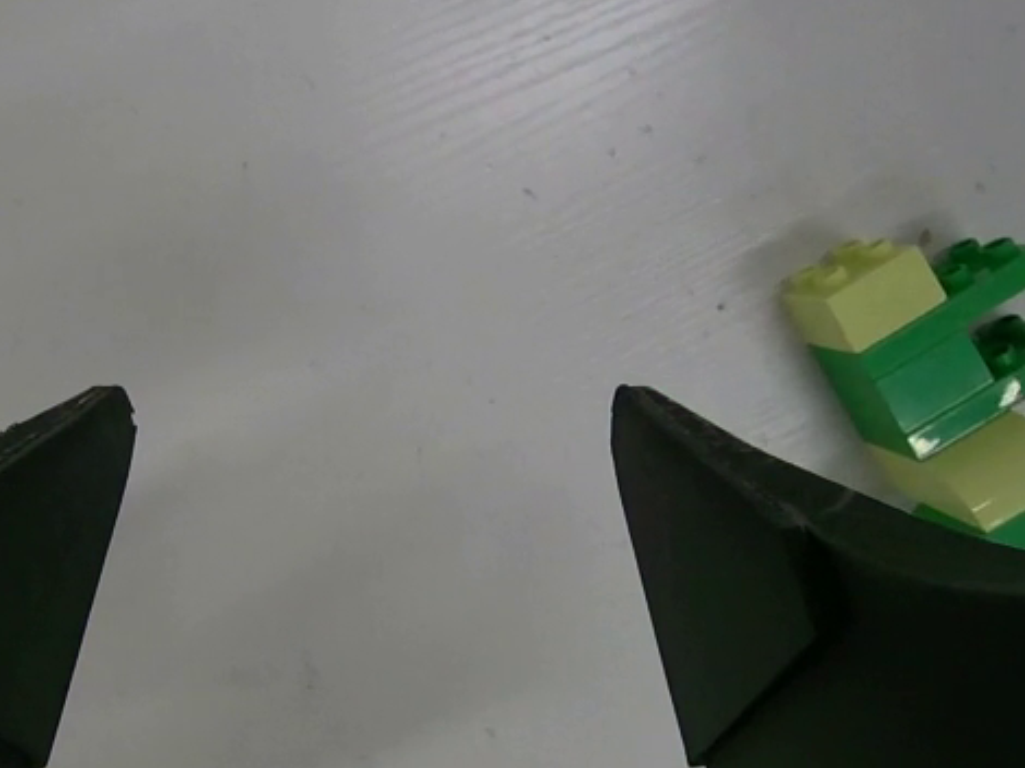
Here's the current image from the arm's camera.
the pale yellow-green lego seen at (869, 286) span across: 4.1 cm.
range to the pale yellow-green lego seen at (869, 286): 24.9 cm.
